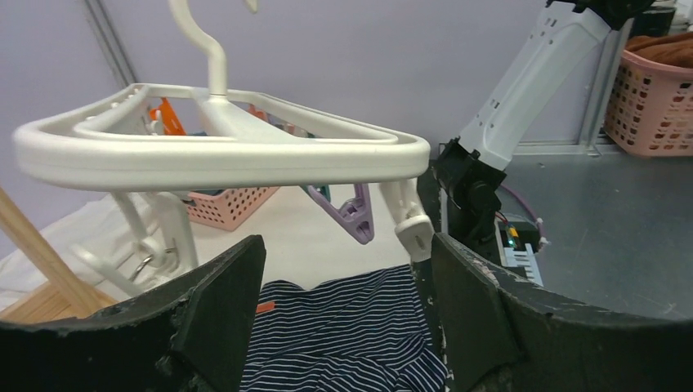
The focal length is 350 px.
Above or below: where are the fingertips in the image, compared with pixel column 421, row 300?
above
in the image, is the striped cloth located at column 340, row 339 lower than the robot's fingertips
yes
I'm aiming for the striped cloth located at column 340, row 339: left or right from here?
left
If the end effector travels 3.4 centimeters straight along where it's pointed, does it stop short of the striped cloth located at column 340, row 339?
yes
